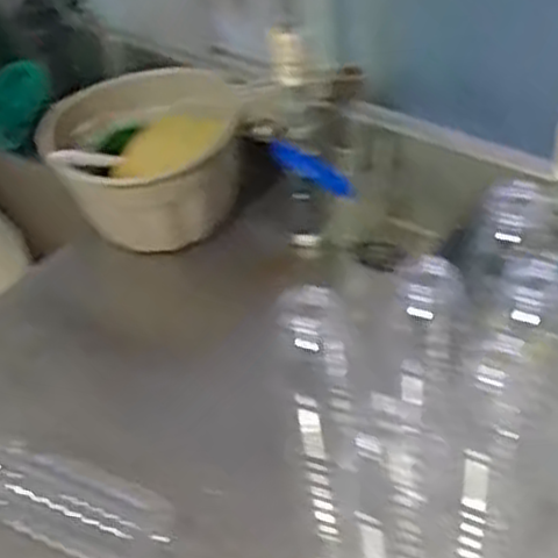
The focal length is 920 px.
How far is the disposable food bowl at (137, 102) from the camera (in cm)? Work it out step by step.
Endpoints: (38, 152), (239, 152)
True size ~ 19.7 cm
Size in pixels = 239 - 38 = 201 px
Depth = focal length * true size / size in pixels = 920 * 19.7 / 201 = 90.2 cm
